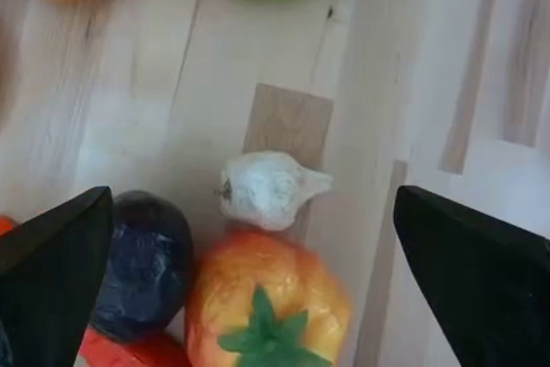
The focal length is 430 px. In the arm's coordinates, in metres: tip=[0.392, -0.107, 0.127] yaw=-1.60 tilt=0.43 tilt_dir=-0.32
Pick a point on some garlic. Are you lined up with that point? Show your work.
Garlic: pixel (271, 188)
Spot straight below the gripper: (204, 183)
Error right in the image ≈ 0.028 m
Error up in the image ≈ -0.001 m
Image right, in the arm's axes = (cos(yaw), sin(yaw)) = (cos(-1.60), sin(-1.60)) = (-0.029, -1.000)
Image up, in the arm's axes = (-sin(yaw), cos(yaw)) = (1.000, -0.029)
Move = error right × image right + error up × image up = 0.028 × (-0.029, -1.000) + (-0.001) × (1.000, -0.029) = (-0.002, -0.028) m
Target = tip + move = (0.392, -0.107) + (-0.002, -0.028) = (0.390, -0.135) m
Distance to move = √((-0.002)² + (-0.028)²) = 0.028 m
Lined up (within 0.02 m)? 0.028 ≥ 0.02, so no
